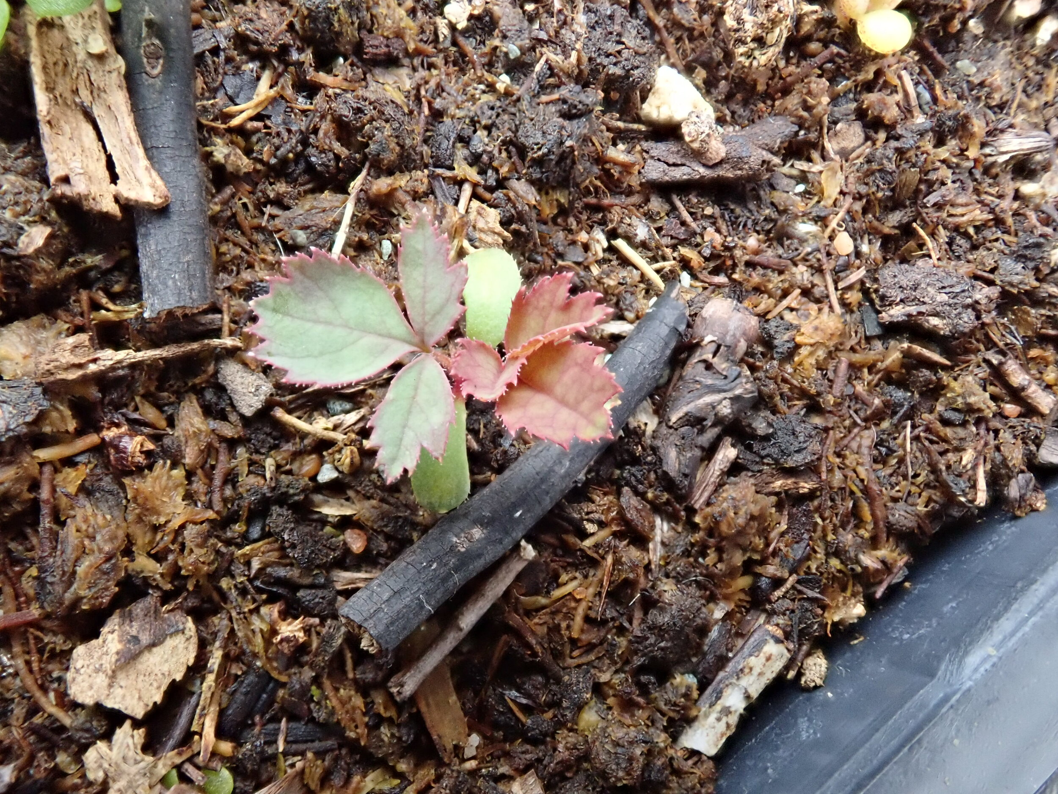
Is it the wood chip @ <735, 689> or the red leaflet @ <561, 394> that's farther from the camera? -> The wood chip.
Can u tell how long the wood fragment @ <508, 499> is
Roughly is fine. -> Approx. 4 centimeters.
